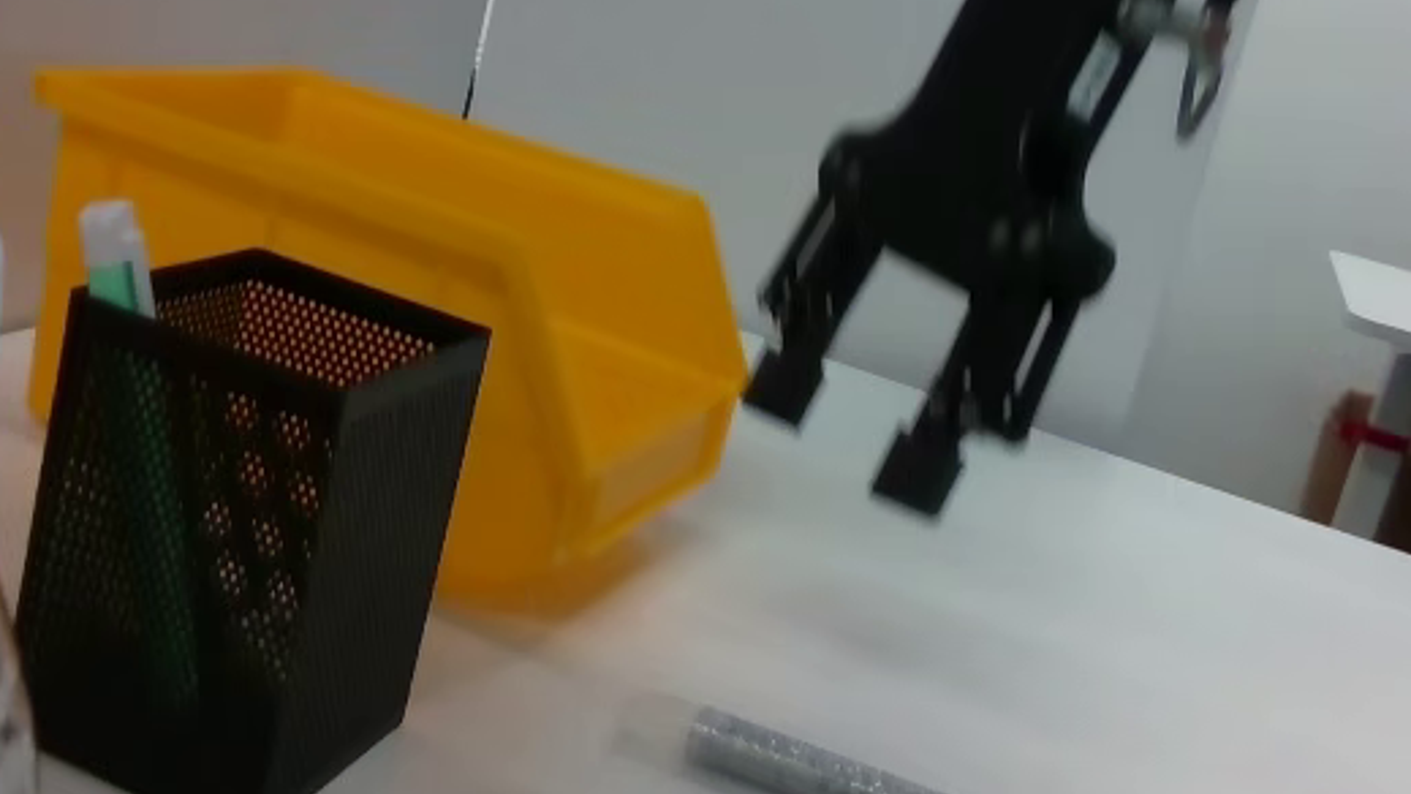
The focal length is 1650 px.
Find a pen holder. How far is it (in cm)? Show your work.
Position in the image: (254, 450)
Endpoints: (40, 499), (430, 587)
Span in pixels = √((430 - 40)² + (587 - 499)²) = 400 px
Actual span ≈ 9.6 cm
Distance = focal length × actual span / span in pixels = 1650 × 9.6 / 400 = 39.6 cm
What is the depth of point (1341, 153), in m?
2.487
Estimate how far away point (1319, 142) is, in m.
2.497
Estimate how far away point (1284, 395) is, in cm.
257.5
